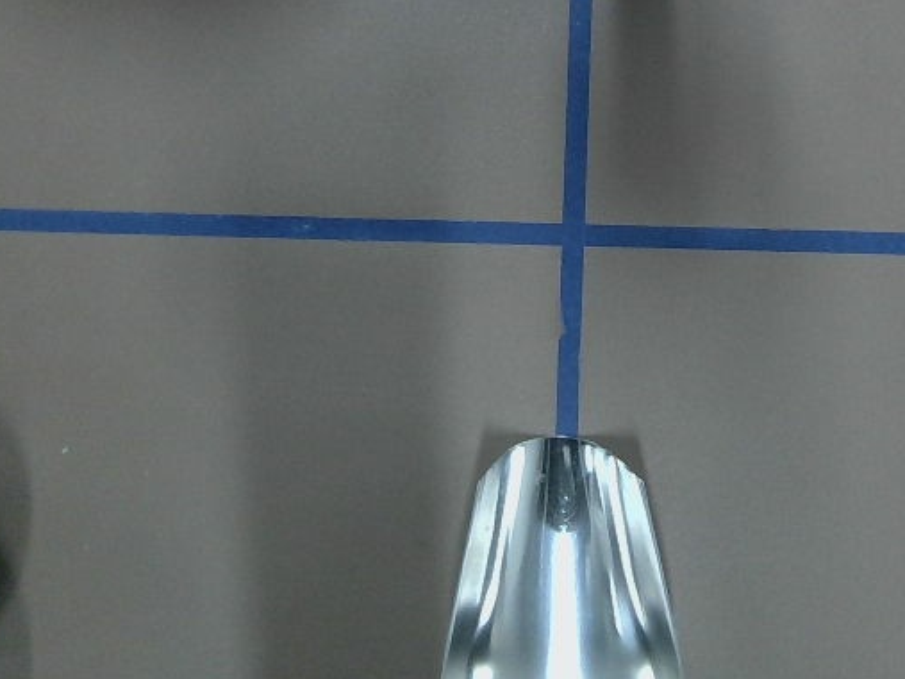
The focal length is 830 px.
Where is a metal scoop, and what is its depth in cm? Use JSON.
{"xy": [561, 592], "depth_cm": 34.2}
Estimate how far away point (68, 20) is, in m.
0.37
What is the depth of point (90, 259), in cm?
36.7
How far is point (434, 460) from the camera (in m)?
0.37
